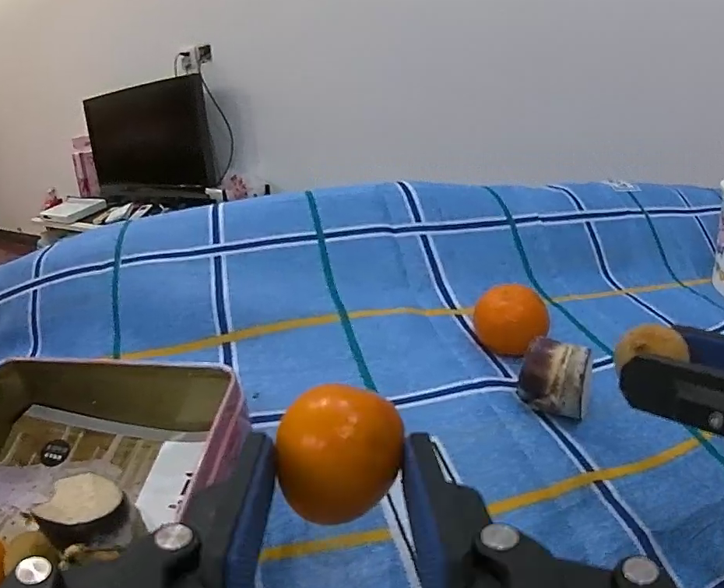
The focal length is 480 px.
how far point (612,149) from point (525,567)
Answer in inches. Answer in JSON.
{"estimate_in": 52.3}

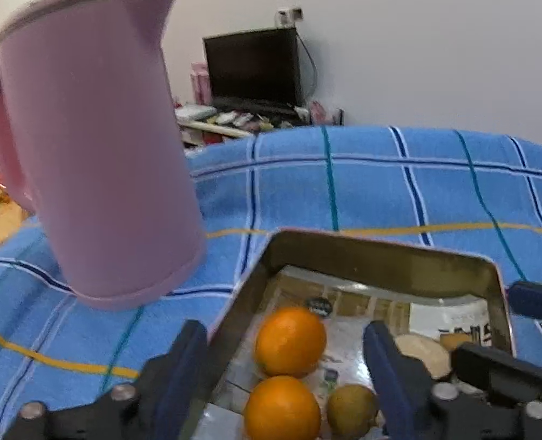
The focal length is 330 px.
how far the pink jug at (94,145) from the blue checked cloth at (401,178)
Answer in inches. Answer in JSON.
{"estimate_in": 10.4}

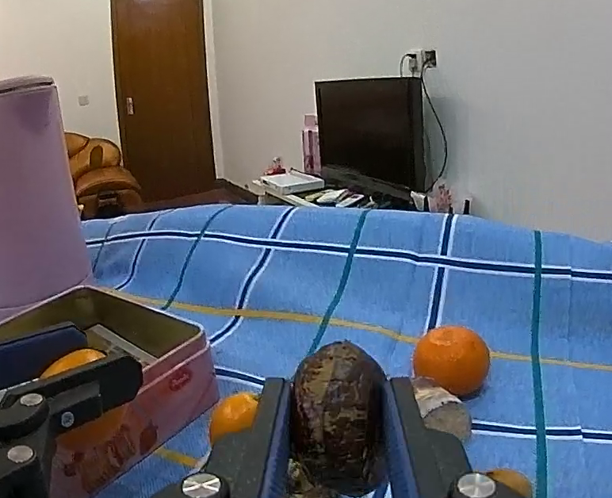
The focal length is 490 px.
how far point (103,70) from the dark brown fruit at (337,415)
Answer in inches. Answer in JSON.
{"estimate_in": 178.7}

